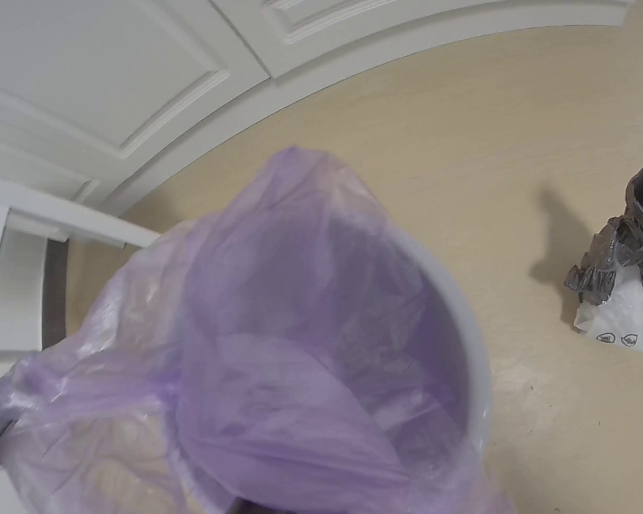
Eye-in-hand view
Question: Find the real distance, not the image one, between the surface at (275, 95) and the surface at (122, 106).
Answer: 0.284 meters

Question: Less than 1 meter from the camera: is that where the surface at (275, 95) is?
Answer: yes

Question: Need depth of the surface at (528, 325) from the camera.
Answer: 0.295 meters

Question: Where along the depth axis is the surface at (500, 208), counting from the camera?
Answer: 0.345 meters

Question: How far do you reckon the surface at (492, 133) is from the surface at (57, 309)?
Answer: 1.296 meters

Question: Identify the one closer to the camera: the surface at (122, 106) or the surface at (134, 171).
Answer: the surface at (122, 106)

